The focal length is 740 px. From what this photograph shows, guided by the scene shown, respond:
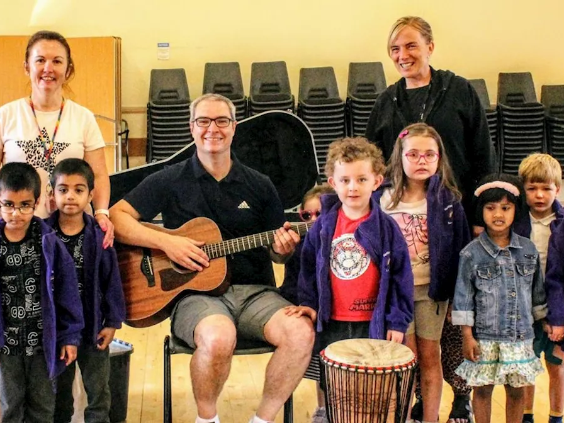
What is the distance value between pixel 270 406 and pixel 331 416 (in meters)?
0.25

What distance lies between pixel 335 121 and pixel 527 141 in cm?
207

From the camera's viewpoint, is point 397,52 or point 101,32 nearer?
point 397,52

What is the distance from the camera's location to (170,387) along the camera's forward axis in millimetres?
2730

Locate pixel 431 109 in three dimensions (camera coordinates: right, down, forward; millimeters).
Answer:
(612, -419, 3033)

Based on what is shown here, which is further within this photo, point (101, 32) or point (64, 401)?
point (101, 32)

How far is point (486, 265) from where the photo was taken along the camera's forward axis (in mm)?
2629

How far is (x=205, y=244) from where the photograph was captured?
2816mm

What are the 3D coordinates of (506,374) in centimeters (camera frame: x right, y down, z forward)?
(79, 58, 261)

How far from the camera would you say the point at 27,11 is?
307 inches

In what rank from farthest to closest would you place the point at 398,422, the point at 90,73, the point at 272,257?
the point at 90,73, the point at 272,257, the point at 398,422

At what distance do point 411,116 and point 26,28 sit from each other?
5949 millimetres

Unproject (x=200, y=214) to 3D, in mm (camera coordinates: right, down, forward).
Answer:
(-320, 11, 2894)

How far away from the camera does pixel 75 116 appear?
2.78m

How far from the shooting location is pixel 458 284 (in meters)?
2.66

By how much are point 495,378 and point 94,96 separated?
5878 mm

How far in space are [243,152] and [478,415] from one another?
236 centimetres

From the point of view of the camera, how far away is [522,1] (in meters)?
8.39

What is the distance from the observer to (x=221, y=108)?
2825 millimetres

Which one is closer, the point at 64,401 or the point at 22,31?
the point at 64,401

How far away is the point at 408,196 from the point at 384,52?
225 inches

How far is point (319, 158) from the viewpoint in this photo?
7.42 m

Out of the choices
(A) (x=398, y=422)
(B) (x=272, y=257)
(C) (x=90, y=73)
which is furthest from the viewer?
(C) (x=90, y=73)
